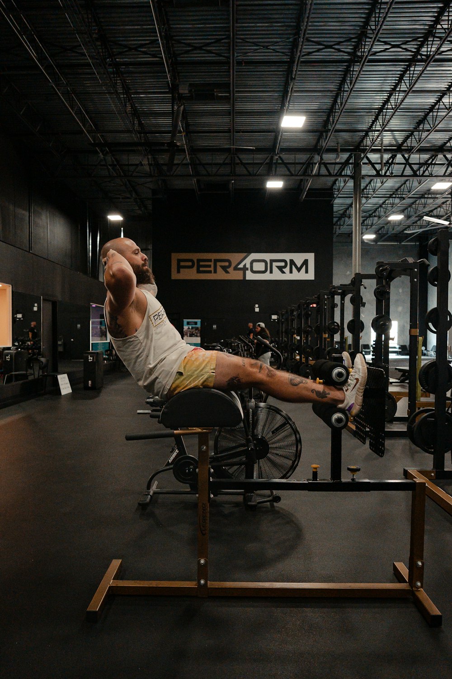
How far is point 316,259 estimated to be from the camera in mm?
13781

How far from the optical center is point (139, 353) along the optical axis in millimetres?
1895

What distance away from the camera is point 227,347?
5582mm

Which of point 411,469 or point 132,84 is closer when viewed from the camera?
point 411,469

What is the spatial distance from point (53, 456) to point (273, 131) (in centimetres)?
890

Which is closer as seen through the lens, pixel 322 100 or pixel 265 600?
pixel 265 600

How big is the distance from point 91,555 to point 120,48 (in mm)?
7772

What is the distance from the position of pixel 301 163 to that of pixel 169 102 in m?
3.93

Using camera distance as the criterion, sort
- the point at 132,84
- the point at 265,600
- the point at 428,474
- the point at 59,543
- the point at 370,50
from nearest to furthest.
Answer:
the point at 265,600 → the point at 59,543 → the point at 428,474 → the point at 370,50 → the point at 132,84

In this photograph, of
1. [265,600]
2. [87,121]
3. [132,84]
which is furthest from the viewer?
[87,121]

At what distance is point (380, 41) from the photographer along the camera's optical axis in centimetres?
694

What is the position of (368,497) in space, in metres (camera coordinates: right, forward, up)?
(1.02, 3.11, -1.13)

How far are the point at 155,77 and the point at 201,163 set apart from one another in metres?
3.79

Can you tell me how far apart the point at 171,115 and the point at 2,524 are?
9.24 meters

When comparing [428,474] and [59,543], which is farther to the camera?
[428,474]

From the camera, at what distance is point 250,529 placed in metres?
2.56

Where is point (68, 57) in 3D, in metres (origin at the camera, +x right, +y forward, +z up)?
(-2.64, 7.30, 4.73)

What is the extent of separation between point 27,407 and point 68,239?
6575mm

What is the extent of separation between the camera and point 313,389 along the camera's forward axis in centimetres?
194

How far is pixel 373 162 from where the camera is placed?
40.3ft

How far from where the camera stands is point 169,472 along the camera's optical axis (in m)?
3.70

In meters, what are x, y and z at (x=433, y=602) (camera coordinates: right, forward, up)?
(0.88, 1.85, -1.12)

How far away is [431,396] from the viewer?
5969 millimetres
